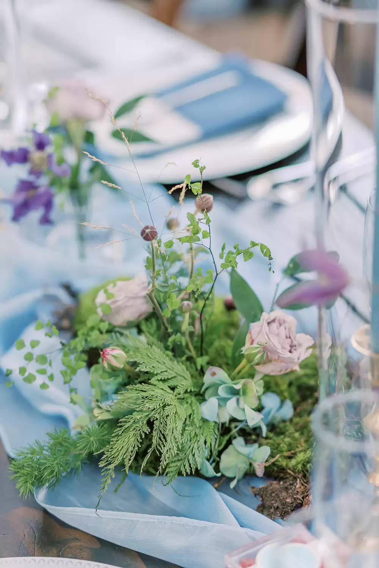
<question>In this picture, how far from the camera is the brown dirt clump in m?</question>
<answer>0.751</answer>
<question>Compute the depth of the white ceramic plate at pixel [240, 141] in camera coordinates. In m, please.</question>
<answer>1.148</answer>
<question>Which of these is closer to the viewer: the pine-like needle foliage at pixel [160, 417] or the blue fabric napkin?</question>
<answer>pine-like needle foliage</answer>
<question>Can you estimate how far the blue fabric napkin at pixel [226, 100] is from the brown dirt clump at pixel [282, 496] in m?</question>
<answer>0.585</answer>
<question>distance from camera to pixel [45, 172] in m?</question>
<answer>0.990</answer>
<question>Where along the depth axis is pixel [12, 245], counting from the camera in m?</question>
<answer>1.048</answer>
